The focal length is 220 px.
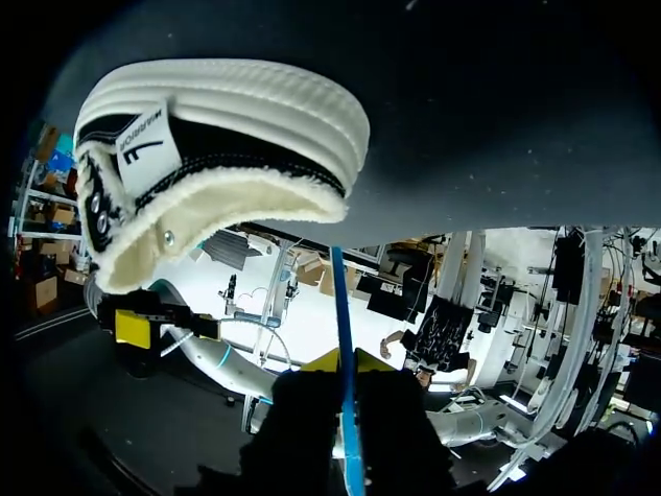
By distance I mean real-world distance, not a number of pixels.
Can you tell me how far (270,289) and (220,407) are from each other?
93.74 inches

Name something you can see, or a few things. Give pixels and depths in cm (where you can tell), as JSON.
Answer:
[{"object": "thin blue insole strip", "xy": [340, 331]}, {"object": "shoe", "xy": [206, 145], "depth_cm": 6.6}]

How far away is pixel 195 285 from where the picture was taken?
3.162 m

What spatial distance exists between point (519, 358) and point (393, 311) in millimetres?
2950

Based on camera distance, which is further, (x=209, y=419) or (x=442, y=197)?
(x=209, y=419)

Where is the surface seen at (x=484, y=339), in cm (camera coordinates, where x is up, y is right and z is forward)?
(-150.6, 257.1, 278.1)

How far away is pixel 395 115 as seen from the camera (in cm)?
8.0

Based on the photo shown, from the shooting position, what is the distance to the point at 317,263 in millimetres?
1648

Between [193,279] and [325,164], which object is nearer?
[325,164]

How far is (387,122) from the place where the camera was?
8.6 cm

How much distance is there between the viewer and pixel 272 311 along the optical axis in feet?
5.413

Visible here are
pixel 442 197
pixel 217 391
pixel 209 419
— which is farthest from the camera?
pixel 217 391

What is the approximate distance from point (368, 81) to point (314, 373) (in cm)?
10.8

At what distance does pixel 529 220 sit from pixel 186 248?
0.238 metres

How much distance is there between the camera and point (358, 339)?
3.223 metres

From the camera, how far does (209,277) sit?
3.196 metres

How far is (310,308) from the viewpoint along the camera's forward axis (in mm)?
2911

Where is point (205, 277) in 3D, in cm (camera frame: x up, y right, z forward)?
(-44.3, -208.1, 318.6)
